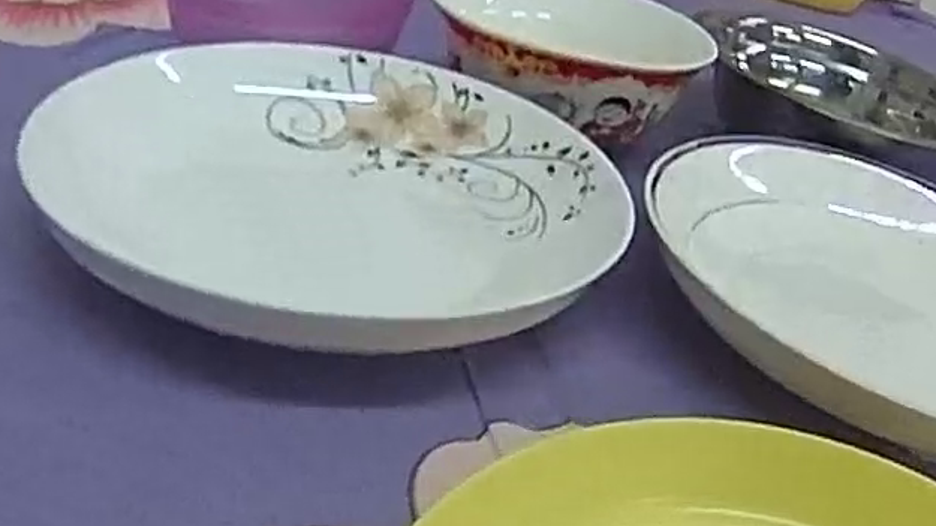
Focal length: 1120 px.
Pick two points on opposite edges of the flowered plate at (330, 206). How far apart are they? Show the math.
Physical size ~ 17.0 cm
Edges: (17, 164), (634, 233)
Size in the image = sqrt((634 - 17)**2 + (233 - 164)**2) = 621 px
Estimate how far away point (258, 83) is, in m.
0.38
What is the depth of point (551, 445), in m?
0.23
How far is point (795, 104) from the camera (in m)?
0.39
